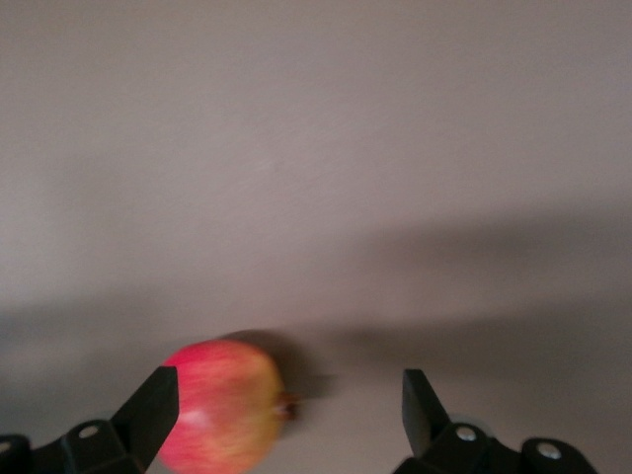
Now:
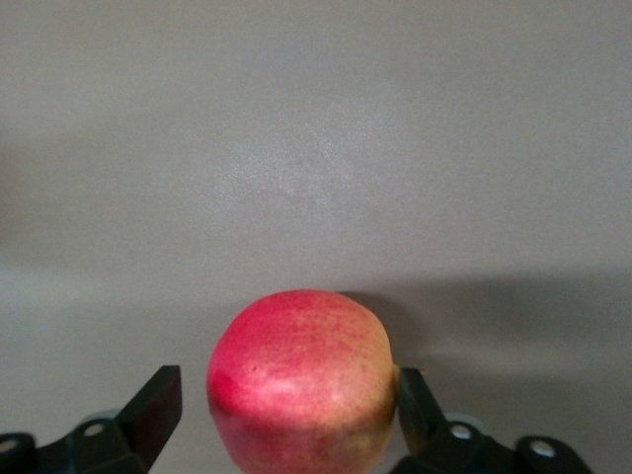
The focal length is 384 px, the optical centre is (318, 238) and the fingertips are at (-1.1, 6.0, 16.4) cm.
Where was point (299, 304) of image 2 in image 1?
[197, 357]
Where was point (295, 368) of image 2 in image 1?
[190, 407]
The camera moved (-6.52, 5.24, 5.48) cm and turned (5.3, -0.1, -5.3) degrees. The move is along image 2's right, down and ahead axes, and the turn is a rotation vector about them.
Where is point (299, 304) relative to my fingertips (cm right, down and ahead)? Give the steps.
Match in image 1: (197, 357)
Lens distortion: small
Corrected for the turn = (197, 357) rotated by (-5.3, 0.1, 5.3) degrees = (181, 385)
Shift in x = 181 - 299 = -118 px
Pixels from centre = 181 - 318 = -137 px
Depth = (focal length * move right - pixels from centre * move ahead) / shift = (384 * (-6.52) - (-137) * 5.48) / (-118) = (-2503.68 - (-750.76)) / (-118) = -1752.92 / (-118) = 14.9 cm
Right of the camera = (x - centre x) * depth / focal length = (299 - 318) * 14.9 / 384 = -0.7 cm
Down from the camera = (y - centre y) * depth / focal length = (304 - 238) * 14.9 / 384 = 2.6 cm
From the fingertips = (right, down, depth) - fingertips = (-0.7, 2.6, 14.9) - (-1.1, 6.0, 16.4) = (0.4, -3.4, -1.5) cm
Between the fingers? no
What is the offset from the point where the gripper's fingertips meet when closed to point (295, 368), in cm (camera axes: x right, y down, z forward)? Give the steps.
Match in image 1: (190, 407)
Lens distortion: small
Corrected for the turn = (190, 407) rotated by (-5.3, 0.1, 5.3) degrees = (168, 438)
Shift in x = 168 - 295 = -127 px
Pixels from centre = 168 - 318 = -150 px
Depth = (focal length * move right - pixels from centre * move ahead) / shift = (384 * (-6.52) - (-150) * 5.48) / (-127) = (-2503.68 - (-822)) / (-127) = -1681.68 / (-127) = 13.2 cm
Right of the camera = (x - centre x) * depth / focal length = (295 - 318) * 13.2 / 384 = -0.8 cm
Down from the camera = (y - centre y) * depth / focal length = (368 - 238) * 13.2 / 384 = 4.5 cm
From the fingertips = (right, down, depth) - fingertips = (-0.8, 4.5, 13.2) - (-1.1, 6.0, 16.4) = (0.3, -1.5, -3.2) cm
Between the fingers? no
